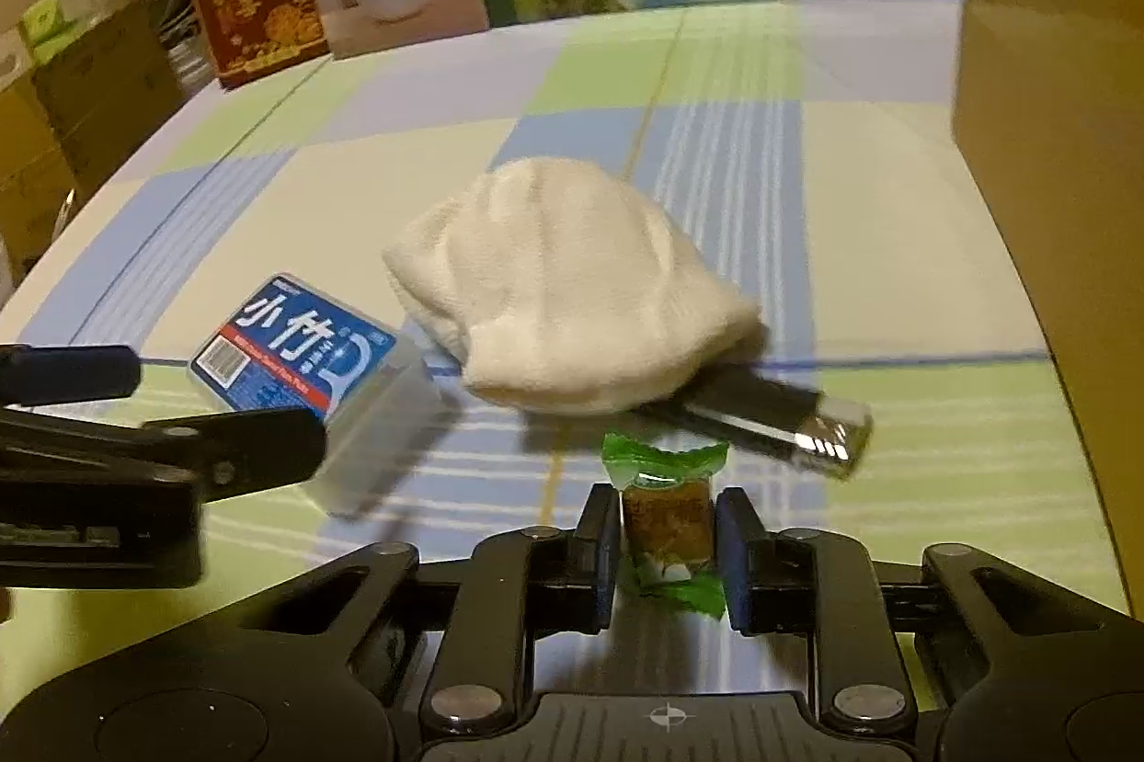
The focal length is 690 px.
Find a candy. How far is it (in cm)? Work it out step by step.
Position in the image: (666, 513)
Endpoints: (661, 598), (664, 449)
Span in pixels = √((664 - 661)² + (598 - 449)²) = 149 px
Actual span ≈ 3.3 cm
Distance from the camera = focal length × actual span / span in pixels = 690 × 3.3 / 149 = 15.3 cm
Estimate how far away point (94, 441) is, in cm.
9.2
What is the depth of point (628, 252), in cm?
19.9
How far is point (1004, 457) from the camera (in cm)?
17.7
